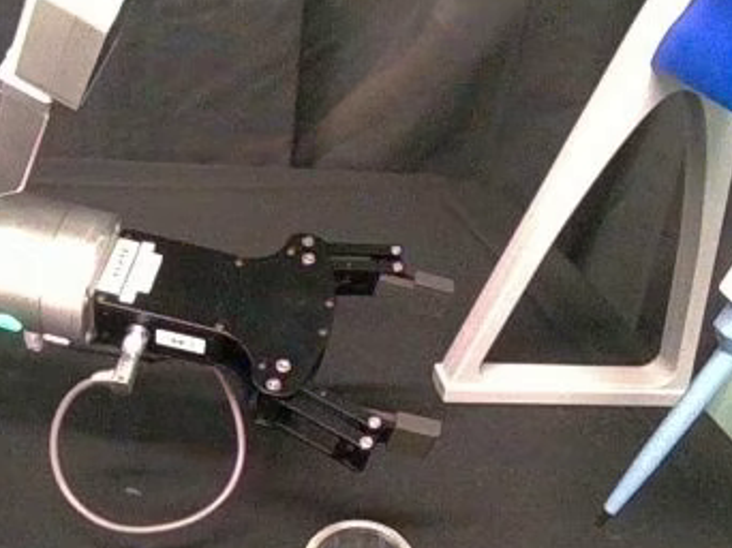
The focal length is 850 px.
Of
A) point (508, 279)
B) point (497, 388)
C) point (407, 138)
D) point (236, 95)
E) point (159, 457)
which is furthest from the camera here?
point (407, 138)

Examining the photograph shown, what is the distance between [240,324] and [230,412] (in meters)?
0.14

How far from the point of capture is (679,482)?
0.48 meters

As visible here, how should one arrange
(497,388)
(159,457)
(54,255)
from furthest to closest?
(497,388)
(159,457)
(54,255)

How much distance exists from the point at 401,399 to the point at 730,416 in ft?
1.85

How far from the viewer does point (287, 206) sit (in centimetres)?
71.5

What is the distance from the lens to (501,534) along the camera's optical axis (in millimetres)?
420

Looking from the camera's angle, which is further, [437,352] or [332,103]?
[332,103]

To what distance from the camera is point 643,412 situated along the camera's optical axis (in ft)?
1.76

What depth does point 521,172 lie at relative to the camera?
83.2 centimetres

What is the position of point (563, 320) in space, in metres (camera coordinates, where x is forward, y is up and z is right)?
(0.622, -0.035, 0.141)

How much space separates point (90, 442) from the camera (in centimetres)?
41.7

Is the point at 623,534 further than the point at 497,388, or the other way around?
the point at 497,388

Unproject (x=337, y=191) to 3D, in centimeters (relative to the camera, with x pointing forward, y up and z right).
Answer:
(75.5, 7.1, -2.7)

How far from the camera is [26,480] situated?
387mm

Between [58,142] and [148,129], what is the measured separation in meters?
0.08

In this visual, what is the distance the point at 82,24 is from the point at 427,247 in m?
0.47

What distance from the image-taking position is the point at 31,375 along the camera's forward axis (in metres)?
0.46

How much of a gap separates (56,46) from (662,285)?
73.7 cm

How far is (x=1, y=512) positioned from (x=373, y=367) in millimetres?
242

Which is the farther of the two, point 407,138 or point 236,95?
point 407,138

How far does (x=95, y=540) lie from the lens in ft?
1.19

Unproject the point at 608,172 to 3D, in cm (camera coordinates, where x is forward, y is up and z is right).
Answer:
(85.5, 9.5, 23.2)
